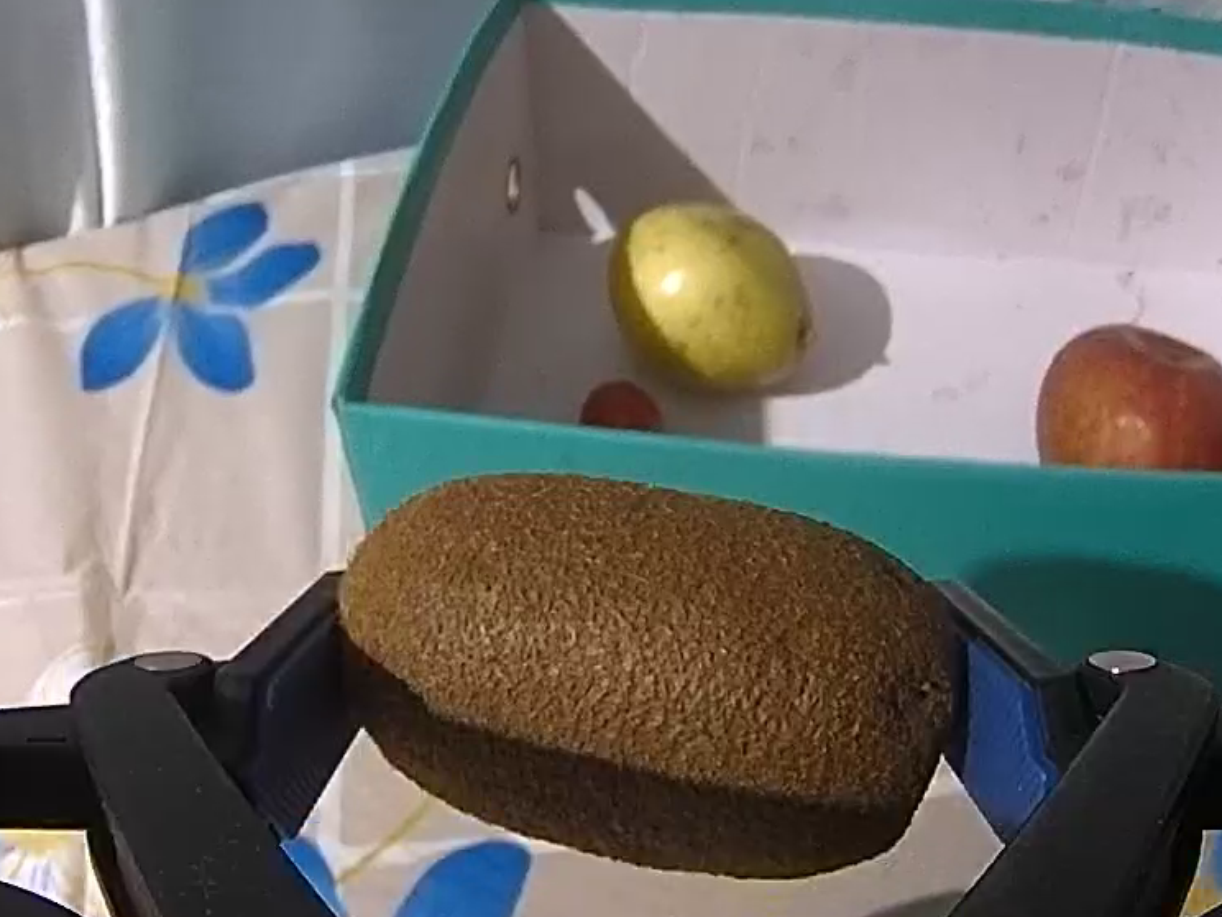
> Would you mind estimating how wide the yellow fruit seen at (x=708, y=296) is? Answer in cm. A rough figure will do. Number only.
6
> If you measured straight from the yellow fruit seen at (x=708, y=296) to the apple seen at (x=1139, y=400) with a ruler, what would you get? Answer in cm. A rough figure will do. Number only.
13
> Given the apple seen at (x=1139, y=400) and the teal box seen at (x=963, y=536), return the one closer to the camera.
teal box
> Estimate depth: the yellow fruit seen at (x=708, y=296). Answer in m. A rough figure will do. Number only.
0.37
